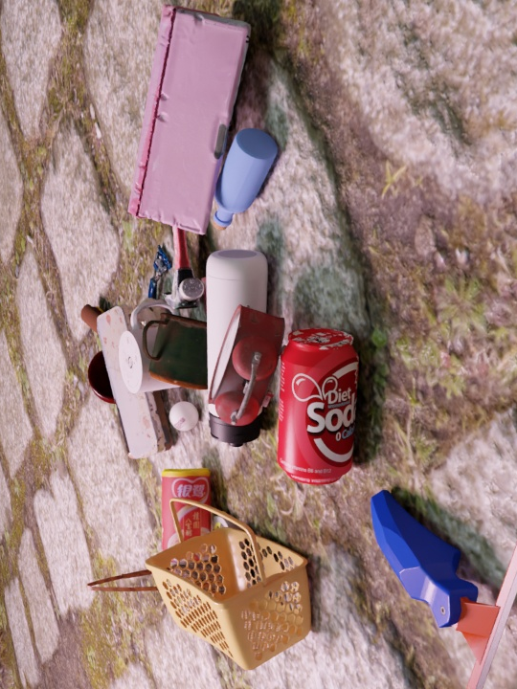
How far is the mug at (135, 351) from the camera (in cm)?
117.5
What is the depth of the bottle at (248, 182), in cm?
97.9
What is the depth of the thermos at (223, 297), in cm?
102.8
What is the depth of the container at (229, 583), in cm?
102.4
